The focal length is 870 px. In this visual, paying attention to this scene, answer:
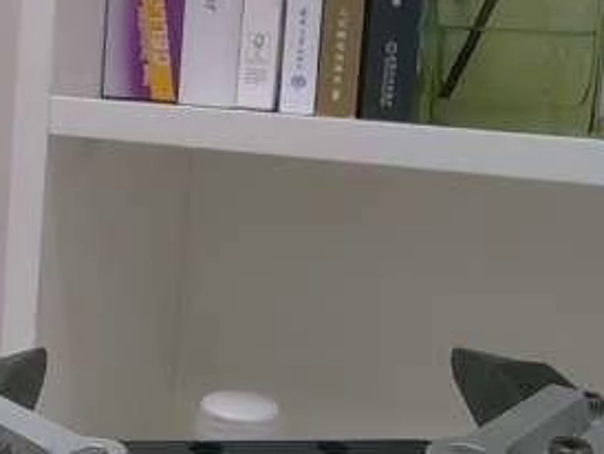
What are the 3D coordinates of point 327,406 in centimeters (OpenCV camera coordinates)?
(1.6, 12.7, 63.2)

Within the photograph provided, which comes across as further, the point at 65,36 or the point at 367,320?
the point at 367,320

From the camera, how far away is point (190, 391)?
0.646 m

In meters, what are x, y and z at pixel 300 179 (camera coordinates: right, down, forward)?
(-0.002, -0.034, 0.614)

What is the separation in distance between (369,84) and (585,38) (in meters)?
0.123

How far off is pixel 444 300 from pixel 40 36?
0.340 m

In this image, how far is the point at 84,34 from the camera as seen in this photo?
16.43 inches

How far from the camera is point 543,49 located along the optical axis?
461 mm

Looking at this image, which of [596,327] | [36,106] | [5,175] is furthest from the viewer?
[5,175]

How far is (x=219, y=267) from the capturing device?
63.2 cm

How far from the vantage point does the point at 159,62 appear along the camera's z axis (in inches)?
17.25

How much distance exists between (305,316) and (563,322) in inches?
6.75

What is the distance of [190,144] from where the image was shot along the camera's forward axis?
1.248ft

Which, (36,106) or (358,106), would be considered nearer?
(36,106)

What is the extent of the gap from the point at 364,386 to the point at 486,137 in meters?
0.306

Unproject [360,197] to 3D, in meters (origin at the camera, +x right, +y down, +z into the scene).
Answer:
(0.039, -0.021, 0.610)

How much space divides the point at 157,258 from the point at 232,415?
18.6cm

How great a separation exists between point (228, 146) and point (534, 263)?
0.293m

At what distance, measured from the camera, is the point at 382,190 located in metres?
0.607

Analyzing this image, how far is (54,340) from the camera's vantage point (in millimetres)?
425

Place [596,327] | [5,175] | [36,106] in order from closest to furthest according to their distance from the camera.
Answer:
1. [36,106]
2. [596,327]
3. [5,175]

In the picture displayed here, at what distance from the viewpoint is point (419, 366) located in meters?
0.618
